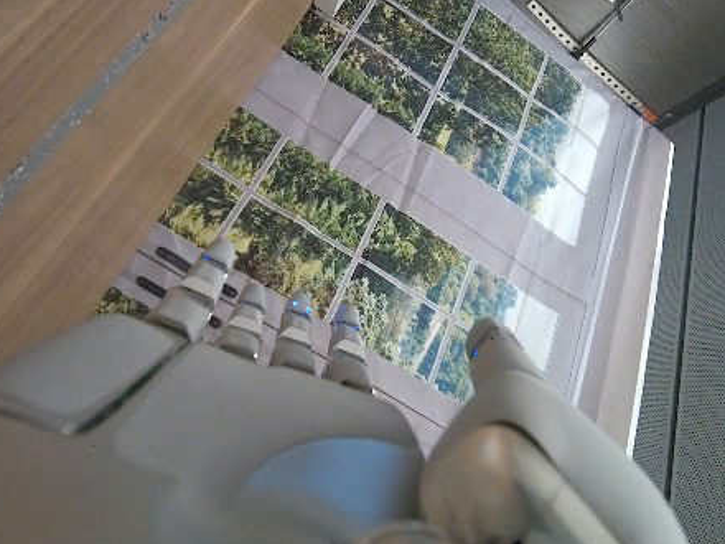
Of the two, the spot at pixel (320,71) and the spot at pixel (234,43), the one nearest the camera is the spot at pixel (234,43).
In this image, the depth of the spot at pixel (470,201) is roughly 71.5 centimeters.
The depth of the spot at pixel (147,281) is 50.0 centimeters.
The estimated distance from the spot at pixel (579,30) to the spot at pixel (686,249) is 104.2 centimeters.
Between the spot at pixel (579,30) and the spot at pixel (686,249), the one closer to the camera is the spot at pixel (686,249).
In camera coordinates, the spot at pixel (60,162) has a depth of 28.3 centimeters.
